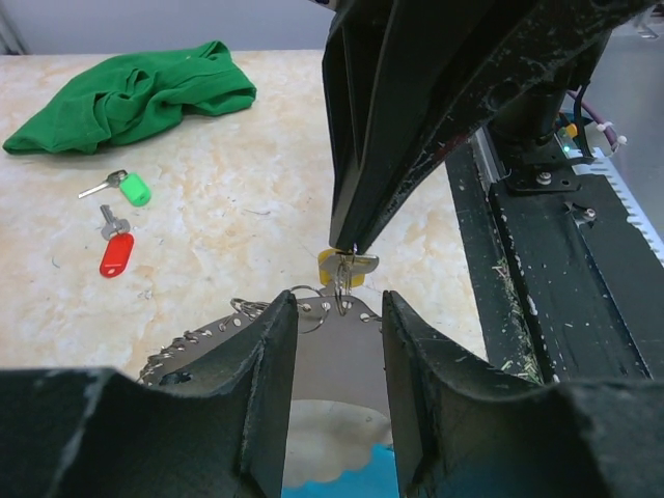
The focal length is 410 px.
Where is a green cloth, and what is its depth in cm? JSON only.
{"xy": [132, 98], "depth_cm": 43.8}
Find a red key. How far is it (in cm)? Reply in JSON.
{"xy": [118, 249], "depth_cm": 36.2}
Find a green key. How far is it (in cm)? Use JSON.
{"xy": [135, 189], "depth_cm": 40.5}
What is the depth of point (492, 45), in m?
0.10
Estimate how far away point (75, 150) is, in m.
0.46
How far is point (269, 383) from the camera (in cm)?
9.1
